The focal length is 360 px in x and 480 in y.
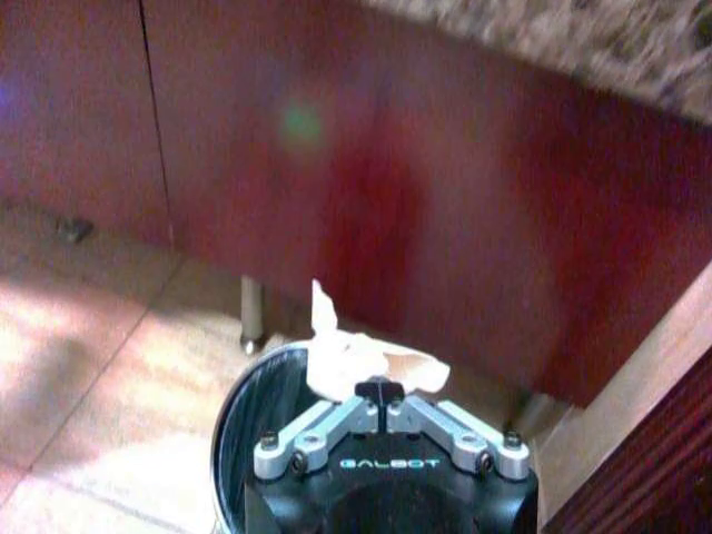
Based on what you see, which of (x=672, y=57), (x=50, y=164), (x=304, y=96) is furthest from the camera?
(x=50, y=164)

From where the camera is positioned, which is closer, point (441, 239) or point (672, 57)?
point (672, 57)

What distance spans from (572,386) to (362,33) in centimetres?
53.4

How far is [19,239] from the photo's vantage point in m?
0.863

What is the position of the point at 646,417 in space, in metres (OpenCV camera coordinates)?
(0.387, 0.144, 0.483)

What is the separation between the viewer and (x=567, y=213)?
47.4 cm

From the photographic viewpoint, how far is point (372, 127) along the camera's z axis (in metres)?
0.478

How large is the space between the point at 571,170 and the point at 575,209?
0.142ft

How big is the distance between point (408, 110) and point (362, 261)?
19.8 centimetres

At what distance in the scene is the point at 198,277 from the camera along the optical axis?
2.938 feet

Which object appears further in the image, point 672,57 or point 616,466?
point 616,466

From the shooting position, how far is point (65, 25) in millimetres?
494

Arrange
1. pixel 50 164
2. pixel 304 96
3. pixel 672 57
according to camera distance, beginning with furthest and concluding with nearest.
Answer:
pixel 50 164
pixel 304 96
pixel 672 57

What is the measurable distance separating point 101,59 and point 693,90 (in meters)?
0.730

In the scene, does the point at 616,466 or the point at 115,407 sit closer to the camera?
the point at 616,466

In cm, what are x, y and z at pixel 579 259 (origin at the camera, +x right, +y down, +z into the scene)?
(30.5, -1.6, 50.0)

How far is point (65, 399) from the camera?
680 millimetres

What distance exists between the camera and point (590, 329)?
21.56 inches

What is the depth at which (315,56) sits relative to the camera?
45.2 centimetres

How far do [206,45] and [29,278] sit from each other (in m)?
0.680

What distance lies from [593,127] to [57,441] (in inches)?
35.80

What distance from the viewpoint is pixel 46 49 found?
519 millimetres

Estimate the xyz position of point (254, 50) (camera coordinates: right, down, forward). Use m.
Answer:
(-0.135, -0.217, 0.464)
